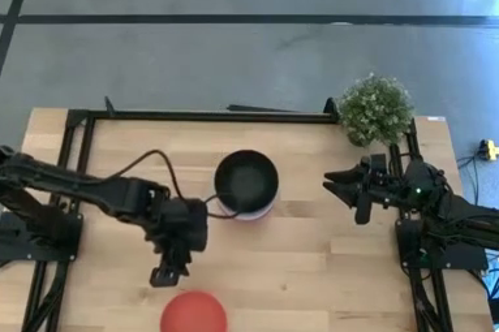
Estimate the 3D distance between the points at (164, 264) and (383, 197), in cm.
47.7
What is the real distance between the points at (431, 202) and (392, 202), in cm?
7.6
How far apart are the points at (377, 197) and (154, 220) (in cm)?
47.3
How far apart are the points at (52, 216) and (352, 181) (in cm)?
67.0
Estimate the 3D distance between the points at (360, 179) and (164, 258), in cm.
46.4
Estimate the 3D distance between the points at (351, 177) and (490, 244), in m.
0.311
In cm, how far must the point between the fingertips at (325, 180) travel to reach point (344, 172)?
4.9
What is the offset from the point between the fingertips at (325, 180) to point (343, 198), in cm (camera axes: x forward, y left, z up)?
-2.7, -3.4, -4.0
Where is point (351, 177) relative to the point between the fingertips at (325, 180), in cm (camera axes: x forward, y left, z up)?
0.6, -6.0, 0.6
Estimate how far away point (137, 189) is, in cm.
71.5
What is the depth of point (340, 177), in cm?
93.9
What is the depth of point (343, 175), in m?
0.934
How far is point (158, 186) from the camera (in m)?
0.751
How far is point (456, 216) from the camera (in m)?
0.831
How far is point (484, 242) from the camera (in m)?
0.865
